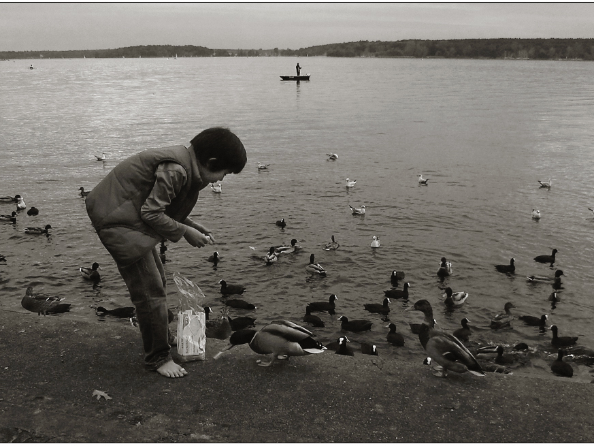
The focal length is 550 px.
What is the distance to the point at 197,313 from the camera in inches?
205

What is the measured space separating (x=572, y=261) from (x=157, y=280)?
11.5 m

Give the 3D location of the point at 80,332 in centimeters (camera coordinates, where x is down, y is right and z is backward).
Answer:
(108, -213, -541)

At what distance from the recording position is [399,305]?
10.8 m

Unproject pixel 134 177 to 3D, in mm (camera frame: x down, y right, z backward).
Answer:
(-351, -1252, -4224)

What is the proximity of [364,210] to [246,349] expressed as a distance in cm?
1148

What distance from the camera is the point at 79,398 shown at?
169 inches

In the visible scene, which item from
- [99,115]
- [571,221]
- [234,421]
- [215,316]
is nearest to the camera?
[234,421]

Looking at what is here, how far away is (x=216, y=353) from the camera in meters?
5.26

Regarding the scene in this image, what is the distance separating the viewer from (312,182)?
20.4 metres

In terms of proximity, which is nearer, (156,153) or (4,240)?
(156,153)

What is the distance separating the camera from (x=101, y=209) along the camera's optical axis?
166 inches

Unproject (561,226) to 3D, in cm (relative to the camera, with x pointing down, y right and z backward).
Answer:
(10, 752, -1582)

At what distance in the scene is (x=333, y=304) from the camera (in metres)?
10.7

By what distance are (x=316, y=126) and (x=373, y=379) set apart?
1220 inches

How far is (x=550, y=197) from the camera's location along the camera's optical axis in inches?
742

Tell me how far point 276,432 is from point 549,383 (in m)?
2.53

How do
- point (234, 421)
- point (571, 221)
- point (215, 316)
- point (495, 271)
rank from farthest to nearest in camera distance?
point (571, 221), point (495, 271), point (215, 316), point (234, 421)

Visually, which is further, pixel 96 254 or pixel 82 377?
pixel 96 254

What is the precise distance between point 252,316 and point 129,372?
5.60 meters

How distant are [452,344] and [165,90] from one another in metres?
69.9

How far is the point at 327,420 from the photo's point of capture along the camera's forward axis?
4168 millimetres

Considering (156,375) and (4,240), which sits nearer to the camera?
(156,375)
